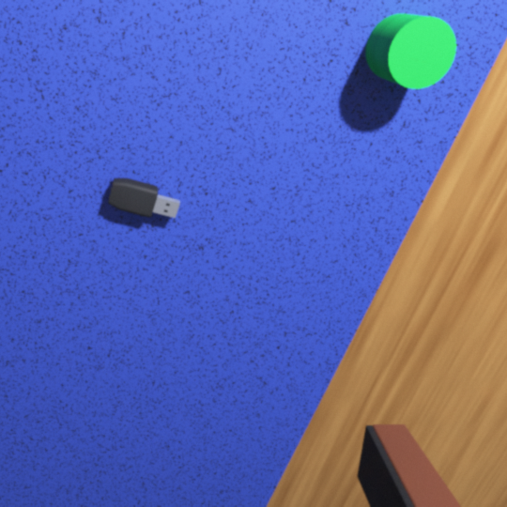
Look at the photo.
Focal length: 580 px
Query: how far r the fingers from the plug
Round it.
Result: about 16 cm
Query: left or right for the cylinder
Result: right
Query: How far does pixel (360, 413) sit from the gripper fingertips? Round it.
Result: about 26 cm
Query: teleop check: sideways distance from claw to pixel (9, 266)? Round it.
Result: left by 8 cm
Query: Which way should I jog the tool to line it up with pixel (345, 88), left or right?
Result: right
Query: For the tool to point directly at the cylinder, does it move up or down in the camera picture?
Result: up
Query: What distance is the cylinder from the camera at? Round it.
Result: about 24 cm
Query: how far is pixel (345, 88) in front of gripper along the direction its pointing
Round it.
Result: about 17 cm
